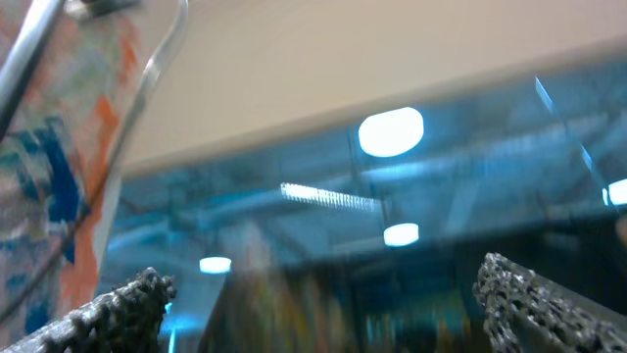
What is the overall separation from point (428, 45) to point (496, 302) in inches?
48.39

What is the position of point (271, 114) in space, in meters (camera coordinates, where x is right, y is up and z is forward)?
(-0.165, 0.258, 1.352)

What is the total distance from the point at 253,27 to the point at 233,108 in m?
0.387

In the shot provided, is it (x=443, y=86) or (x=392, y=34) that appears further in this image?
(x=392, y=34)

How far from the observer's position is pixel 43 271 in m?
0.927

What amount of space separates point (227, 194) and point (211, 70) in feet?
1.955

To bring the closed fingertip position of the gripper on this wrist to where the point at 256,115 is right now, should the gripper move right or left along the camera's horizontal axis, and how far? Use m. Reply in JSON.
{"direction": "left", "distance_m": 0.235}

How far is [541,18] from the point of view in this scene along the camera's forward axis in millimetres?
1026

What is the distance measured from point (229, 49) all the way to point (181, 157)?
55.1 centimetres

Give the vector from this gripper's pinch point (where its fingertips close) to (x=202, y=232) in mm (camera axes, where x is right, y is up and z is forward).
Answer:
(-516, -240, 1418)

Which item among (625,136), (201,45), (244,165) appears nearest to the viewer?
(625,136)

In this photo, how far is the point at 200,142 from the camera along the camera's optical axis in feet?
4.736

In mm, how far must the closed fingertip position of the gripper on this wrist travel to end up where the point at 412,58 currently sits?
1222

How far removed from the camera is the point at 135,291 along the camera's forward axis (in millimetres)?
82

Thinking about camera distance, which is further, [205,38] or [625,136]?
[205,38]

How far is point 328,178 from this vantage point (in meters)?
1.370

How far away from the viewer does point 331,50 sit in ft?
4.242

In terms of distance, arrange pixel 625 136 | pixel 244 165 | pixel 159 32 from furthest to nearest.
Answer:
pixel 159 32 > pixel 244 165 > pixel 625 136

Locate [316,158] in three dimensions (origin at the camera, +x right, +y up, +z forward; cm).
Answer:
(2.7, 7.2, 137.3)

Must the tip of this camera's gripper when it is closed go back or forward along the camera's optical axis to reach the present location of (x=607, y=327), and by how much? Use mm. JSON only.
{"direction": "back", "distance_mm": 36}

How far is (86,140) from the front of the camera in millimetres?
1298

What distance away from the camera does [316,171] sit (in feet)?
4.535

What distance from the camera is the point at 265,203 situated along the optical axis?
4.729 ft

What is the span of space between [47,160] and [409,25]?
1375 millimetres

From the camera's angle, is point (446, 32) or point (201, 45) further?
point (201, 45)

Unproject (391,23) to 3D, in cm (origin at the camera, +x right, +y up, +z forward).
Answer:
(30.9, 58.2, 121.1)

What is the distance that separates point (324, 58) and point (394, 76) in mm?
302
